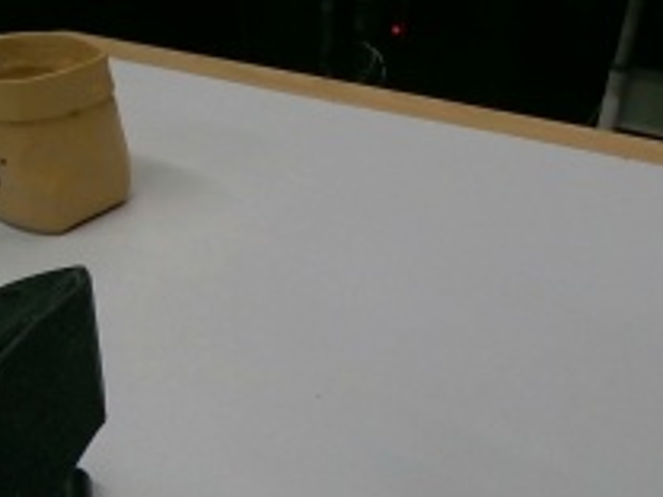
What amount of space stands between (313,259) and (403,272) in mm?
41

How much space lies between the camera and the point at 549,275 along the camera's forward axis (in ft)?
0.999

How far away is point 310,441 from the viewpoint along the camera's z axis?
223mm

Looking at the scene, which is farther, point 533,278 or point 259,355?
point 533,278

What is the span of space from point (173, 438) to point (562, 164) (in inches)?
11.14

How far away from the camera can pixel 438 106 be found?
21.50 inches

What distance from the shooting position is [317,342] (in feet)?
0.874

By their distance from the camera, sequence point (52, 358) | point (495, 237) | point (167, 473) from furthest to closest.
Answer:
point (495, 237)
point (167, 473)
point (52, 358)

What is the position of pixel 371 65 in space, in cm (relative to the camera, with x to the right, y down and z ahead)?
(11.9, -53.4, 204.0)

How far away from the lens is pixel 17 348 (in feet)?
0.234

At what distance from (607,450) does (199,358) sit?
146 millimetres

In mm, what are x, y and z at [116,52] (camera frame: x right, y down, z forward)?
(-203, -186, 668)

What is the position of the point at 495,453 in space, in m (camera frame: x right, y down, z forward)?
(0.053, 0.066, 0.217)

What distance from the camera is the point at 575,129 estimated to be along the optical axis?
0.497 m

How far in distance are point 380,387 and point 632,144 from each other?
31.6cm

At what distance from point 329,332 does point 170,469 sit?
8.4 cm

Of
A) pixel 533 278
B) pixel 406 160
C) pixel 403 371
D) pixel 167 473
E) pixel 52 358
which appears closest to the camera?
pixel 52 358

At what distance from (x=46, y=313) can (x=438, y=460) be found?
16.4 centimetres

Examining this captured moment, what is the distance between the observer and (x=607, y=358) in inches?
10.08

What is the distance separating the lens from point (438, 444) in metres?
0.221

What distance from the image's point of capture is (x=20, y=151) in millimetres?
315

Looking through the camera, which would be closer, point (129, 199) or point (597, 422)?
point (597, 422)

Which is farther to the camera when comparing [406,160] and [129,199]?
[406,160]
